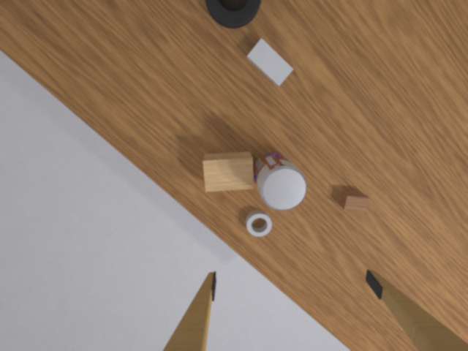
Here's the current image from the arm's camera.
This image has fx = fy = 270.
| nearest to tool tip (the can vs the block at (269, 63)) | The can |
| the block at (228, 171) distance along gripper axis | 290 millimetres |
| the block at (228, 171) lateral side relative to the gripper | Left |
| lateral move to align with pixel (143, 153) | Left 208 millimetres |
| the roll of tape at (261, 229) camera range | 543 millimetres |
| Euclidean distance to pixel (258, 209) from fingertips | 361 millimetres |
